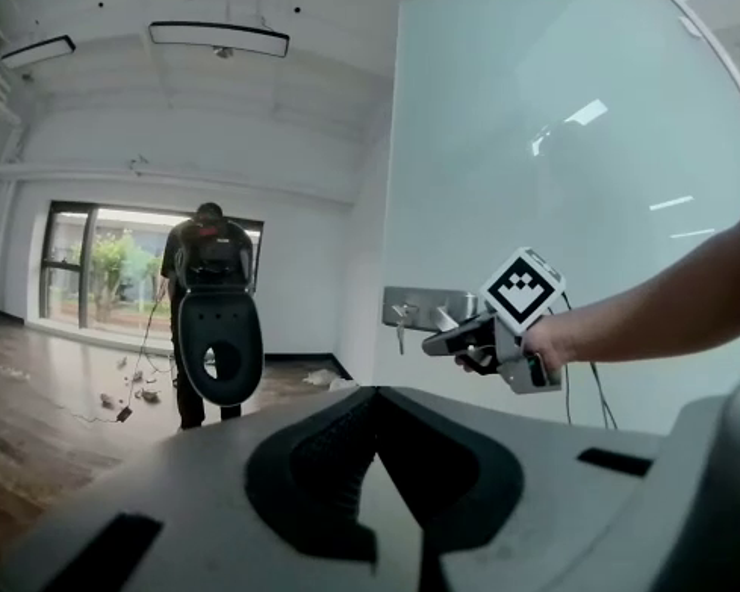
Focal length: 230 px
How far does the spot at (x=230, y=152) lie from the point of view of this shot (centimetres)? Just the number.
217.5
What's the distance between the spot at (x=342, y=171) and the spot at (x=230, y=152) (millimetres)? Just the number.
1445
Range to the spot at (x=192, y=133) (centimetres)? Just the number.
194.2
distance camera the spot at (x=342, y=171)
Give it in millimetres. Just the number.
2753
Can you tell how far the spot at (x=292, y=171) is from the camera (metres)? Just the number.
2.509
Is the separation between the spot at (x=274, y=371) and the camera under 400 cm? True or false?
True
